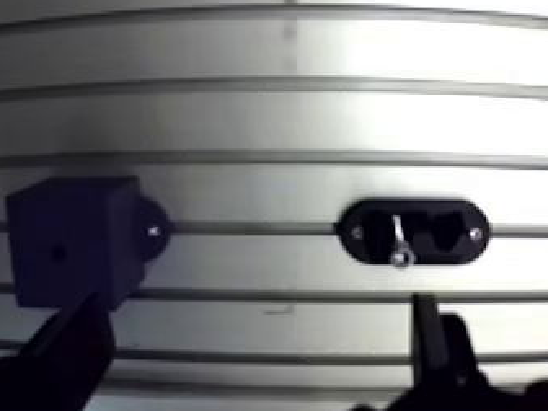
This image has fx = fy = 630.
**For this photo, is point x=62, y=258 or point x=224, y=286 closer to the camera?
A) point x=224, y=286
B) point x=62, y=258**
B

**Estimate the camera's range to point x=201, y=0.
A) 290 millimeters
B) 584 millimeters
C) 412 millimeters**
C

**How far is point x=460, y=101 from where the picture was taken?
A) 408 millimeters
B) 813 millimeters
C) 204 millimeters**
A

